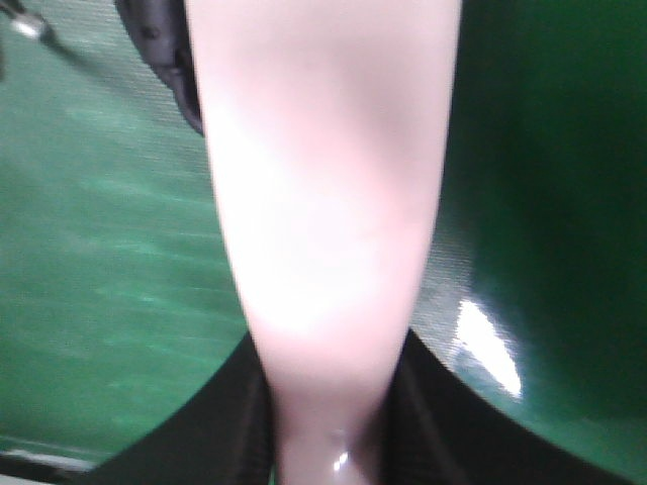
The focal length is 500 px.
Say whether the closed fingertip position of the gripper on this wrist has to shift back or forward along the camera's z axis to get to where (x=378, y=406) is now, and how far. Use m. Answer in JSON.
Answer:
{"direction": "back", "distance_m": 0.019}

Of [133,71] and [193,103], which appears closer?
[193,103]

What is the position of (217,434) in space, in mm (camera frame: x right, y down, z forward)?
(-15, 29, 70)

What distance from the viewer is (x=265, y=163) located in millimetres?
84

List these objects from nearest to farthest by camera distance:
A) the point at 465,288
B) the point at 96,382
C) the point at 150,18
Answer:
1. the point at 150,18
2. the point at 465,288
3. the point at 96,382

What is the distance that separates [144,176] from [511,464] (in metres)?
0.129

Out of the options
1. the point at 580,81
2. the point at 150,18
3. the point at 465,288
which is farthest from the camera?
the point at 465,288

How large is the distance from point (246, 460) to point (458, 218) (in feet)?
0.338

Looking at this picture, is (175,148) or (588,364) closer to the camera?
(175,148)

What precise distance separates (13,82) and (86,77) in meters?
0.022

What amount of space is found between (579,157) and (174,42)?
111 mm

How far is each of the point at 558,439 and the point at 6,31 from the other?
224mm

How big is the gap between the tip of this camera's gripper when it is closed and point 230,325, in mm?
64

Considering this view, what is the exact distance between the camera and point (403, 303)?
3.72 inches

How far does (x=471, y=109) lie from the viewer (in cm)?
13.5

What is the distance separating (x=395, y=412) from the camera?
0.301 feet

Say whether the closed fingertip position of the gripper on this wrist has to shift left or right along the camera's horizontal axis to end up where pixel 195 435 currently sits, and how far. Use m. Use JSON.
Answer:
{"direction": "left", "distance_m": 0.018}

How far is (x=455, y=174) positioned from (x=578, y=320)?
67mm

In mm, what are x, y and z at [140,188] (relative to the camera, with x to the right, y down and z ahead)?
(-57, -12, 155)

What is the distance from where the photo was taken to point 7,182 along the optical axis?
0.158 meters

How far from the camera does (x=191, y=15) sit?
0.081 m

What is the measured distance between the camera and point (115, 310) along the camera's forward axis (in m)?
0.177

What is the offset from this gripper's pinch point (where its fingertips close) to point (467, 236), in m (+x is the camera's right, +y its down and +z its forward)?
(0.044, -0.027, 0.034)

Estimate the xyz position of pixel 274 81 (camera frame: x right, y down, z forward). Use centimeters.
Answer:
(-0.8, -2.3, 7.9)

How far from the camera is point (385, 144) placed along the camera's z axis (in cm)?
8.4

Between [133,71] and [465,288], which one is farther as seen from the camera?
[465,288]

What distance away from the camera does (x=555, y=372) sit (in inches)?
6.88
